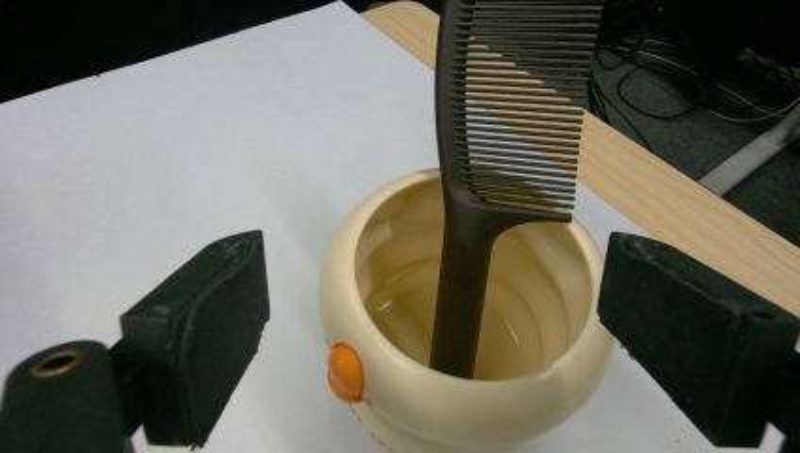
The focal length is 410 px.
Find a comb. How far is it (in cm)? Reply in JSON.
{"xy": [516, 51], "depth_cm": 9.9}
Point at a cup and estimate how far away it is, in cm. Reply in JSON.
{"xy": [425, 410], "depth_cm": 11.3}
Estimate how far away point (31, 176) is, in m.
0.283
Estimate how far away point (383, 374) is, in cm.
11.5
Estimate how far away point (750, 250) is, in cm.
28.2
